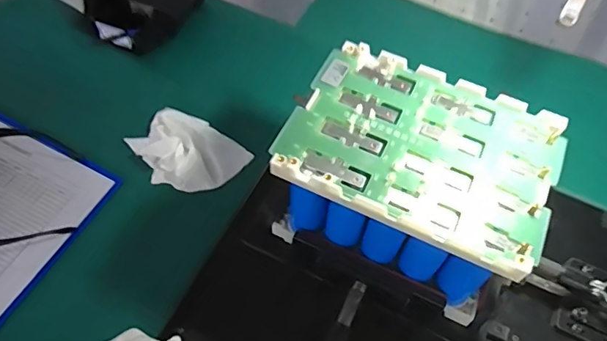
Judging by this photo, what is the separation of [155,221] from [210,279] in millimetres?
111

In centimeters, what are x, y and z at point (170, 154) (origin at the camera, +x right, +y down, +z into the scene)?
(-16.5, -2.0, 61.8)

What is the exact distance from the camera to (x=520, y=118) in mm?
487

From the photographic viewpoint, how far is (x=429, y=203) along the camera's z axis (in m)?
0.436

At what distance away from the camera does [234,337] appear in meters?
0.526

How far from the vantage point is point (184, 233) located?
610 millimetres

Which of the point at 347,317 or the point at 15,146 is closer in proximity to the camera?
the point at 347,317

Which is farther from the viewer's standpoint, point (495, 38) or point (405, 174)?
point (495, 38)

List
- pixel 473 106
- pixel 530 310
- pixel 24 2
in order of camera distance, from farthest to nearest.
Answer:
pixel 24 2
pixel 530 310
pixel 473 106

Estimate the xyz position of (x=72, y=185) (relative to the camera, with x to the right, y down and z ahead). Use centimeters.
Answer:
(-28.5, 1.8, 61.8)

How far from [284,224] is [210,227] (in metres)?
0.111

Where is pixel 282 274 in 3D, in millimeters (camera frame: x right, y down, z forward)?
(-23, 114, 546)

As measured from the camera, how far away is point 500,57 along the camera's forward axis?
0.754m

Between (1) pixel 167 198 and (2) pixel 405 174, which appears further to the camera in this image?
(1) pixel 167 198

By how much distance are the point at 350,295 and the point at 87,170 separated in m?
0.360

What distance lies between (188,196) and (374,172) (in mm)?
271

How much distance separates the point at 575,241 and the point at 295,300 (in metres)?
0.360

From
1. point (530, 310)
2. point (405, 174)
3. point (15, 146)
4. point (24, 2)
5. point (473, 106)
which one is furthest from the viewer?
point (24, 2)

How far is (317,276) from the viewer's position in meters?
0.532

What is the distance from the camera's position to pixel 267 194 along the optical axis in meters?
0.575

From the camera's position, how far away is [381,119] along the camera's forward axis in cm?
48.0

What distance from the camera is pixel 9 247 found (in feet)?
1.831

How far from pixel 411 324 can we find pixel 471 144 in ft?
0.643
